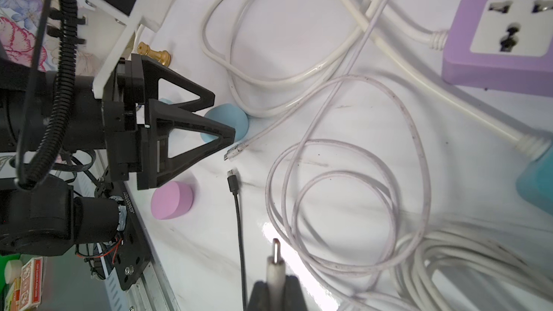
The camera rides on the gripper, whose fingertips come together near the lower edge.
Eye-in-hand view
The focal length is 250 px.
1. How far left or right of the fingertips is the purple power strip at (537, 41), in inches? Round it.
Right 6 in.
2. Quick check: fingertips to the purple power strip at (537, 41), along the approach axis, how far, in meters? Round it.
0.09 m.
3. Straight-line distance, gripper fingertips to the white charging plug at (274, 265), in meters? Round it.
0.02 m.
